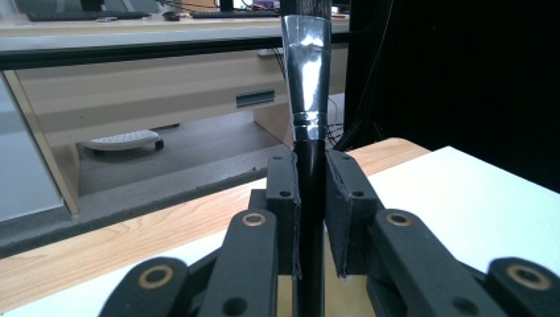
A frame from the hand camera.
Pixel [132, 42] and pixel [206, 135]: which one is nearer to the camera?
pixel [132, 42]
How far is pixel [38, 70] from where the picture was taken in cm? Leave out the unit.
99.2
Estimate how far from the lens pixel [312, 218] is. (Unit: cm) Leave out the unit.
9.4
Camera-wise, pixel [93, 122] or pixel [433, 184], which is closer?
pixel [433, 184]
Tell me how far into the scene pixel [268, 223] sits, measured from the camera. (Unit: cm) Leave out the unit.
6.7
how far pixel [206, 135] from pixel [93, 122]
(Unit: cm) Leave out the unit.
86.6
